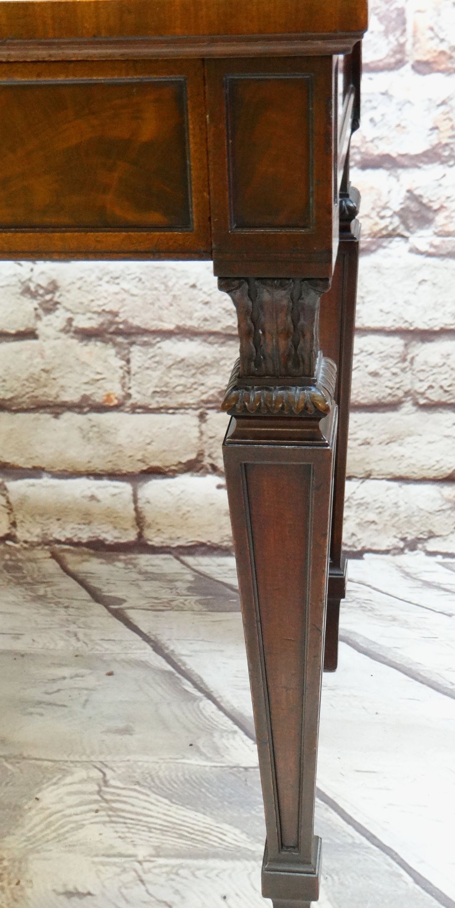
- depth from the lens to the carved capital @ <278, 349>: 41 in
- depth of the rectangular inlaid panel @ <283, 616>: 45 in
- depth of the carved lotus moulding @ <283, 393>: 41 in
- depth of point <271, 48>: 37 in
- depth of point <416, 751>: 62 in
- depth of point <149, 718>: 66 in
